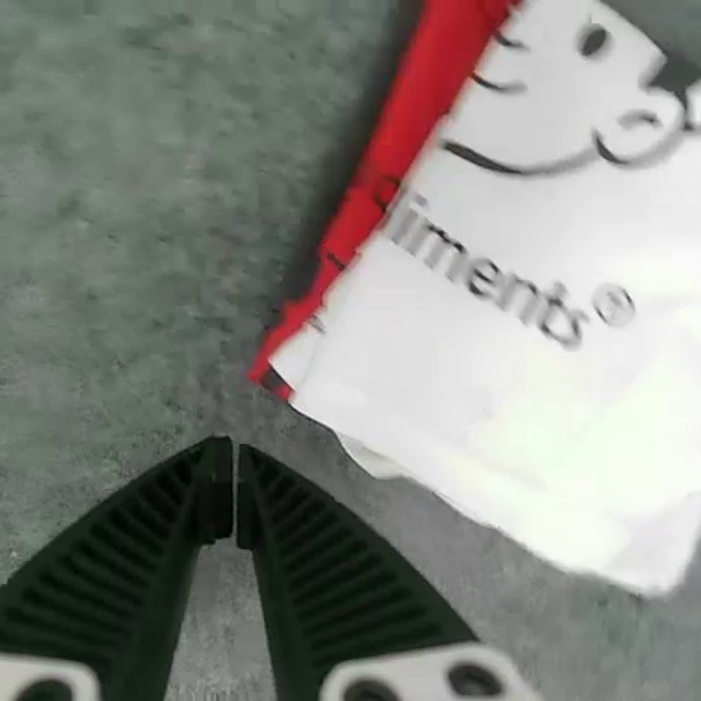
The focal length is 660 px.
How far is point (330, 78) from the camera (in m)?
0.251
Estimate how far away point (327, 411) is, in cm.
21.8
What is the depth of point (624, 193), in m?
0.217
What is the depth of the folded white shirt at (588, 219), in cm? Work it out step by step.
Actual size ~ 15.8 cm
Edge pixels: (452, 504), (667, 57)
Size in pixels = sqrt((667 - 452)**2 + (504 - 57)**2) = 496 px
Distance = focal length * actual size / size in pixels = 660 * 15.8 / 496 = 21.0 cm
